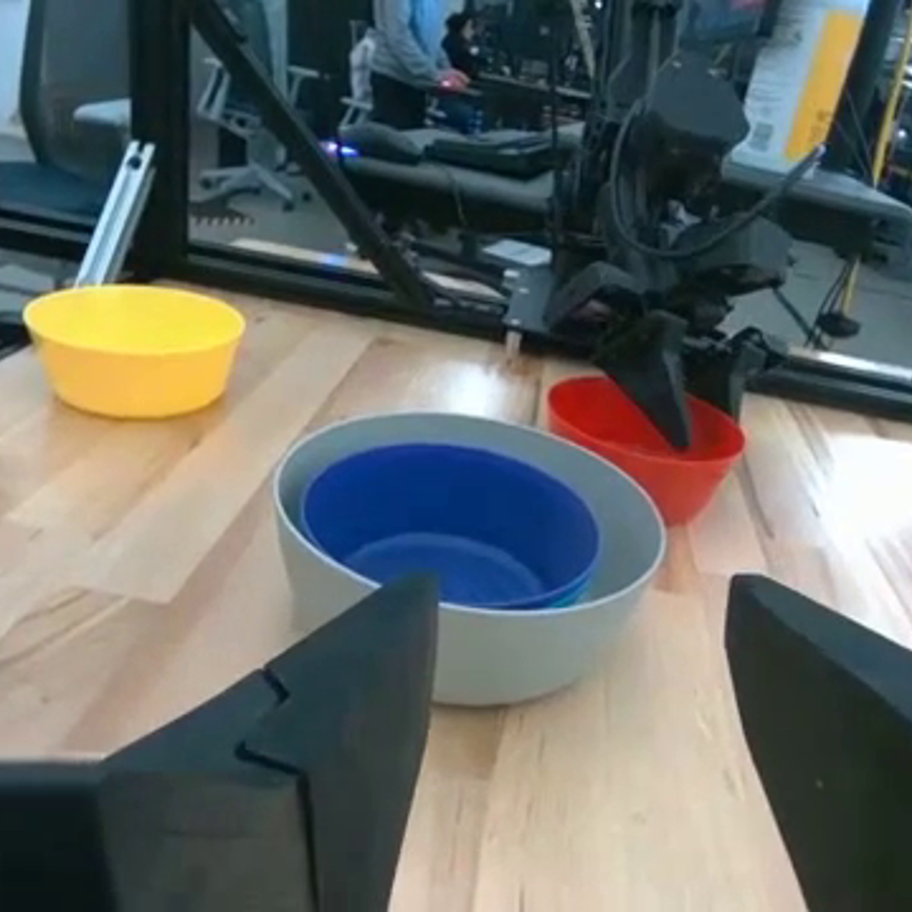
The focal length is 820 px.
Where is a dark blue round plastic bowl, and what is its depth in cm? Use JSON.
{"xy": [419, 507], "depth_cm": 37.9}
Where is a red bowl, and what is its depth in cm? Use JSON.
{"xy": [685, 477], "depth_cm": 44.2}
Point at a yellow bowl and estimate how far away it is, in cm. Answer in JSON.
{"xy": [155, 355], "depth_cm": 44.3}
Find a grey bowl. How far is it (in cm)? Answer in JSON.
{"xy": [515, 654], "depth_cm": 28.8}
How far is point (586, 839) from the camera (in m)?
0.27
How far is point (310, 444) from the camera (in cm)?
35.0
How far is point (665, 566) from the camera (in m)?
0.43
